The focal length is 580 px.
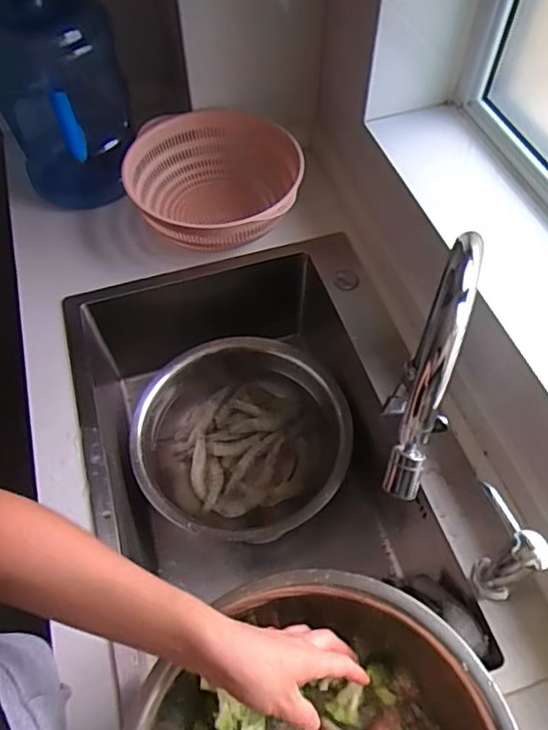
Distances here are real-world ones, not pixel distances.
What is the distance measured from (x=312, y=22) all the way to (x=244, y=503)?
0.88 meters

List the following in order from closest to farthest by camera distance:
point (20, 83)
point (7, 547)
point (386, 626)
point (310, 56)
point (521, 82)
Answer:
point (7, 547)
point (386, 626)
point (521, 82)
point (20, 83)
point (310, 56)

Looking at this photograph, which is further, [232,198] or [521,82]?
[232,198]

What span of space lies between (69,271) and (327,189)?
49.5 centimetres

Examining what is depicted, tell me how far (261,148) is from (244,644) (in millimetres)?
777

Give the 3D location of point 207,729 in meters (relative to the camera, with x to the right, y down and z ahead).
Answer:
(-0.060, 0.330, 0.536)

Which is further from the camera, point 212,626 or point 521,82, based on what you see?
point 521,82

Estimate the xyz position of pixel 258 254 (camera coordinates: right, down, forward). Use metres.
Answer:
(-0.023, -0.175, 0.901)

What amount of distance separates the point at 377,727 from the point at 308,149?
85.7cm

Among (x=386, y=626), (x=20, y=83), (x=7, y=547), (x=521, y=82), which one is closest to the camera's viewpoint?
(x=7, y=547)

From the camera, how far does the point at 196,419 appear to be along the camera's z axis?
36.63 inches

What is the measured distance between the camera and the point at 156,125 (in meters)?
0.90

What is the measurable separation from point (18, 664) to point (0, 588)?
0.309 ft

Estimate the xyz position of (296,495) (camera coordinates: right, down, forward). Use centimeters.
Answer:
(3.3, 19.1, 86.0)

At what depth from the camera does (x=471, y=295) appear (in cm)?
42.4

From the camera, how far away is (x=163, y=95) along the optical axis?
1.25 metres

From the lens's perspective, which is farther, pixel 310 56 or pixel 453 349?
pixel 310 56

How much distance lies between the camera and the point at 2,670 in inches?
18.03

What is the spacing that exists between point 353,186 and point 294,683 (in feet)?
2.74

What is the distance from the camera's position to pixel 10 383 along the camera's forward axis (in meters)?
1.41

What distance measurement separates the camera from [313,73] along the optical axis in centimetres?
122.4

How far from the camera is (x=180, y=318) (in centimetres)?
93.3

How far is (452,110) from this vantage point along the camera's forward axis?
32.39 inches
